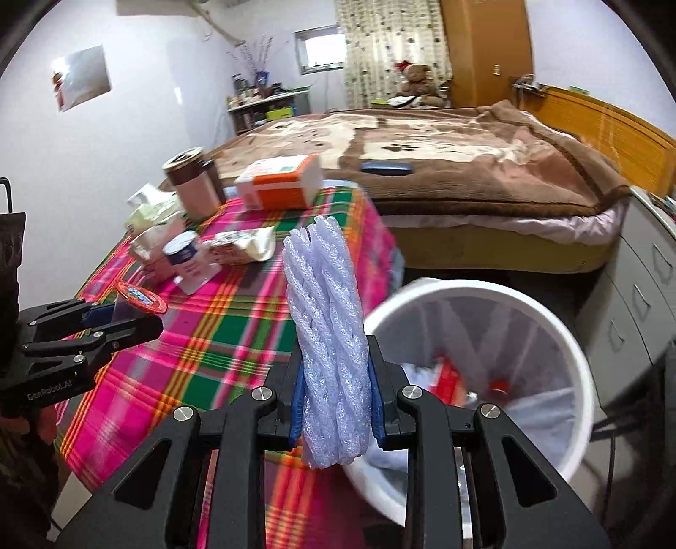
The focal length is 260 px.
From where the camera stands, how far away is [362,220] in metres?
0.394

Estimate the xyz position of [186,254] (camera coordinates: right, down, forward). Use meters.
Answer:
(-0.177, -0.032, 0.283)

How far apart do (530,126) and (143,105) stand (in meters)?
2.222

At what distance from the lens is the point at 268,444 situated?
64mm

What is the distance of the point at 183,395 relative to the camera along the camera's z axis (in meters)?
0.198

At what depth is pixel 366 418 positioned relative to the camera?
0.280 ft

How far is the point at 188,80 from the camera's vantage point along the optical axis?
139.8cm

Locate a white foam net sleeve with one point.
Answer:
[327,338]

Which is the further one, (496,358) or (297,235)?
(496,358)

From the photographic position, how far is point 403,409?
7.3 centimetres

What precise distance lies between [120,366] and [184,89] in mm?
2205

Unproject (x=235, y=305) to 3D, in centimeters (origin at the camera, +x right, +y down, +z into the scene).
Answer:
(-10.5, 2.7, 27.4)

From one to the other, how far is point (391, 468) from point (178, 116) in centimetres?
225.7

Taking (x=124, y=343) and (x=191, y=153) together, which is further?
(x=191, y=153)

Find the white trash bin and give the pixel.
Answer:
(582, 392)

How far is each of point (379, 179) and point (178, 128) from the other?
1.808 meters

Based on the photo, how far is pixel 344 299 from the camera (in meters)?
0.102

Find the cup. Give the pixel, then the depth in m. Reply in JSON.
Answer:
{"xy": [137, 297], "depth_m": 0.142}

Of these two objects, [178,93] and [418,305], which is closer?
[418,305]

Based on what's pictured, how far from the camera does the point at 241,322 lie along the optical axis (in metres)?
0.256
